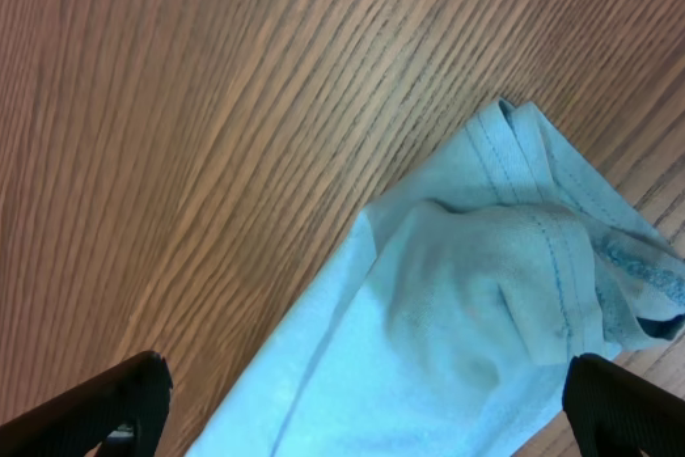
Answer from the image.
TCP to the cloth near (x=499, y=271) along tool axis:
2.5 inches
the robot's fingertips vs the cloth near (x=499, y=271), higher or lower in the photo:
Lower
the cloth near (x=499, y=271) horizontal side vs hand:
Right
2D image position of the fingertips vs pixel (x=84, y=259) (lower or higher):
Lower
